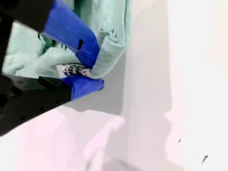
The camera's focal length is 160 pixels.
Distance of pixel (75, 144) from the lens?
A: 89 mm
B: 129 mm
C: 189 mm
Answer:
C: 189 mm
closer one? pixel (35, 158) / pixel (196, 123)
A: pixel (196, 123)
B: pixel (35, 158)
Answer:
A: pixel (196, 123)
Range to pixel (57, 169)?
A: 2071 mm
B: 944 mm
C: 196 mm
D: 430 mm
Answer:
C: 196 mm
